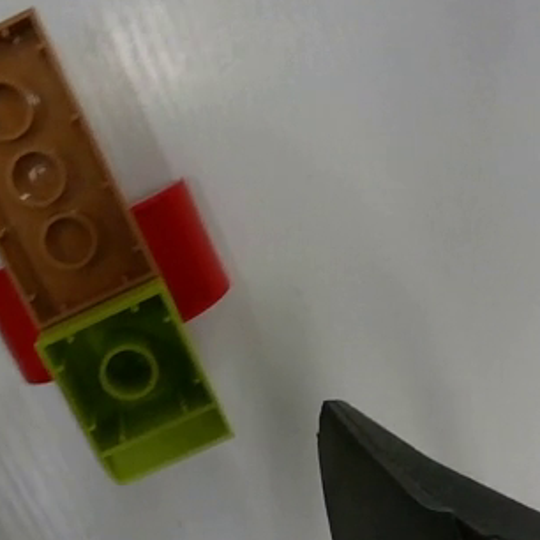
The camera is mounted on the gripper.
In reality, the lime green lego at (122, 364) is 30 mm wide.
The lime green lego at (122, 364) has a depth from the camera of 160 mm.
